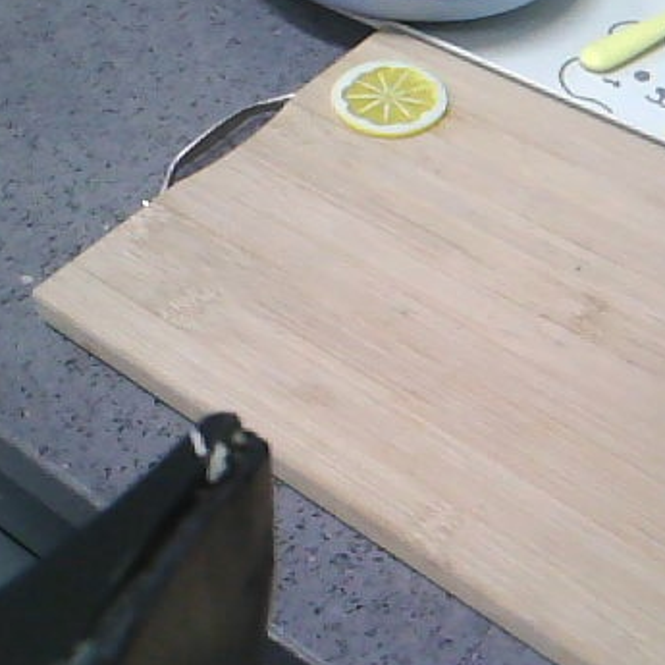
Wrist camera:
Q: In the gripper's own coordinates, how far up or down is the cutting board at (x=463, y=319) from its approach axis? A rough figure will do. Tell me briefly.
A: Go 101 mm down.
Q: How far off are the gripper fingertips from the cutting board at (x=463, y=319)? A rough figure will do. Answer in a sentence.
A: Measured at the fingertips, my distance to the cutting board is 263 mm.
